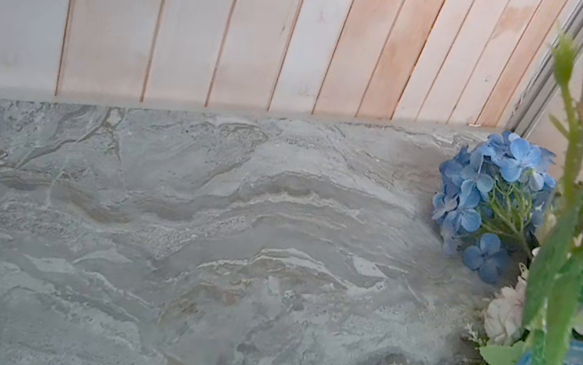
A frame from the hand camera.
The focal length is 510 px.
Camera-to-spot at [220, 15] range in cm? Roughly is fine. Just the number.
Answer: 57
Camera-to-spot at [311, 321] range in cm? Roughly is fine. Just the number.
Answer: 44
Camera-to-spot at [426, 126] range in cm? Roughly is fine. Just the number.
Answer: 77
